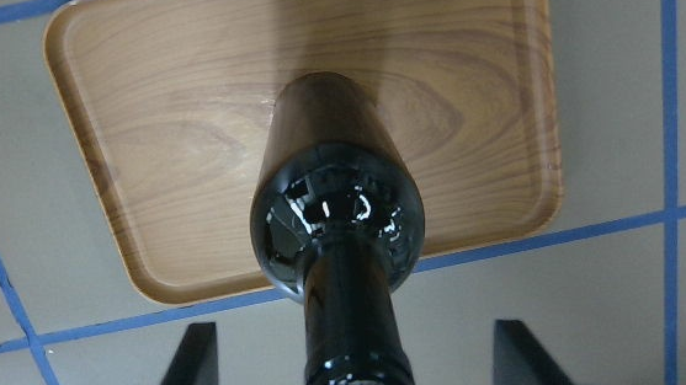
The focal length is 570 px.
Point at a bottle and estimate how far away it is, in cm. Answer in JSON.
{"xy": [336, 209], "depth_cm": 21.0}
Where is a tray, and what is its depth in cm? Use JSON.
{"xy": [426, 10], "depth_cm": 35.7}
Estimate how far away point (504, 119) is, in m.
0.383
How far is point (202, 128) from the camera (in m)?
0.382
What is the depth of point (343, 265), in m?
0.185
